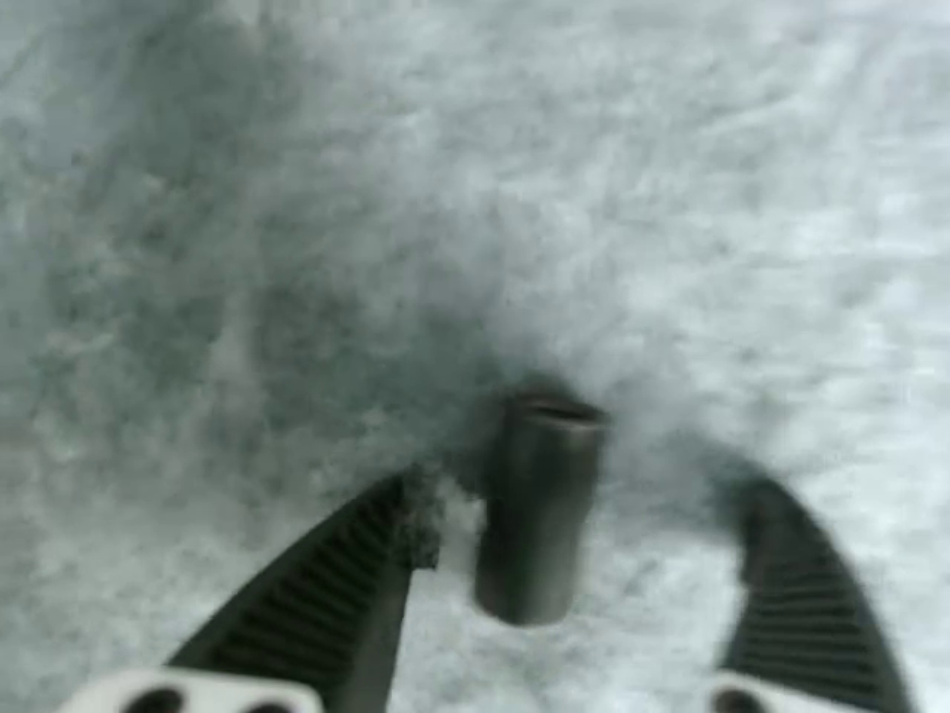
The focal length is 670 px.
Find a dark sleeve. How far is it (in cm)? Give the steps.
Pixel: (538, 507)
Opposite edges: (509, 623), (559, 394)
Span in the image = sqrt((559 - 509)^2 + (623 - 394)^2) = 234 px
Real span: about 3.7 cm
Depth = focal length * real span / span in the image = 670 * 3.7 / 234 = 10.6 cm
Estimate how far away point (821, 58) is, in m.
0.10
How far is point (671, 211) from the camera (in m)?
0.10
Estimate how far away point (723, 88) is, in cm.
9.9
